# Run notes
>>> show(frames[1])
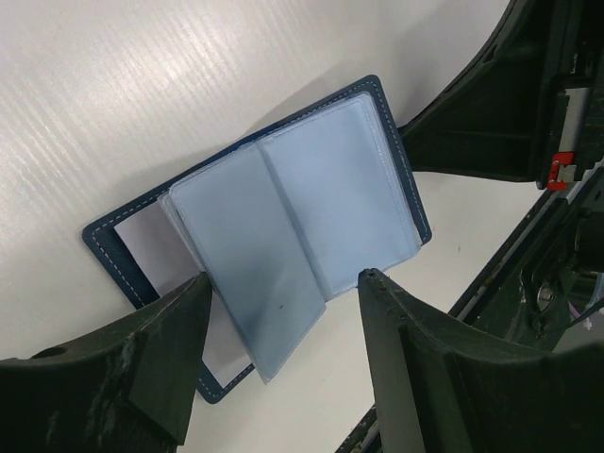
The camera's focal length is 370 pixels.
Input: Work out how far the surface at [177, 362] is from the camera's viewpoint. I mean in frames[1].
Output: 10.6cm
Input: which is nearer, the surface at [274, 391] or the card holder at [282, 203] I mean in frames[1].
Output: The card holder at [282, 203]
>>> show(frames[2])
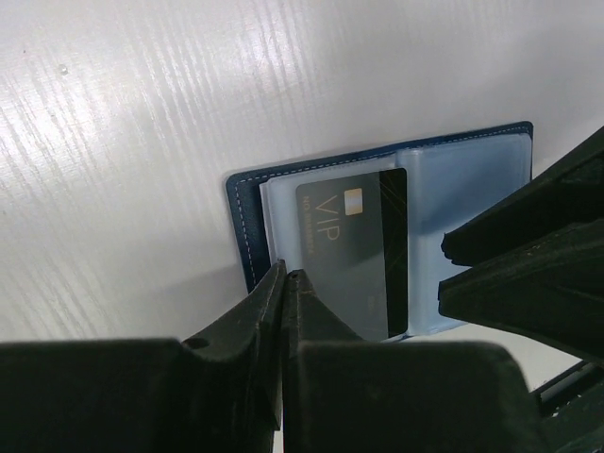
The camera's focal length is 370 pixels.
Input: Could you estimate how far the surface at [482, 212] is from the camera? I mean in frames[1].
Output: 30.0cm
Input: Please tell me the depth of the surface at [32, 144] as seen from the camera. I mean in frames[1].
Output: 13.7cm
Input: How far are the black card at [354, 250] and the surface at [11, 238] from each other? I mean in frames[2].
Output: 12.9cm
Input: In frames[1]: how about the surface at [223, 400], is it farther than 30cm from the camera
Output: No
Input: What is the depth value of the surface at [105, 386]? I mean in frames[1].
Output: 6.7cm
